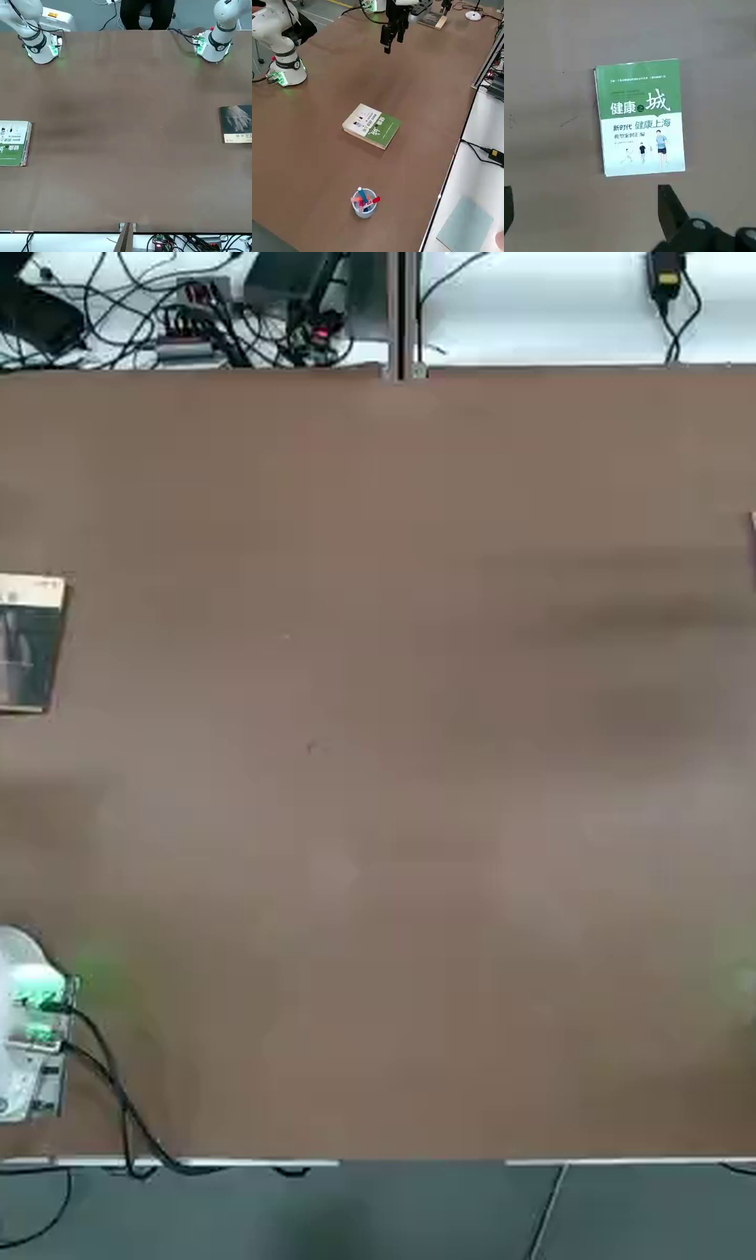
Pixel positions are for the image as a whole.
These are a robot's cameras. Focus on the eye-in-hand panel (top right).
Input: How much do the fingers need to go left or right to get in line with the green-and-white book at (639,117)?
1: 0.09m to the left
2: 0.09m to the right
Output: 2
Input: Is the green-and-white book at (639,117) beyond where the jaws end up after a 0.5m advance along their pointing direction?
1: Yes
2: No
Output: 2
